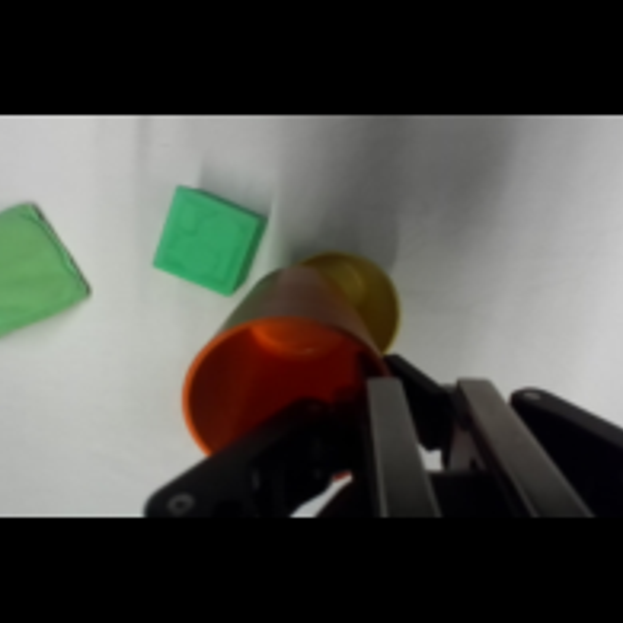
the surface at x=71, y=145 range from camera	288 millimeters.
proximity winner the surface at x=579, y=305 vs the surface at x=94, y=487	The surface at x=579, y=305.
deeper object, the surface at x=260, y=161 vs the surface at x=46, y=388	The surface at x=46, y=388.
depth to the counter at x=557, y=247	298 millimeters.
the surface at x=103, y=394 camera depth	333 millimeters.
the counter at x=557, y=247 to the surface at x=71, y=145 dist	374 millimeters.
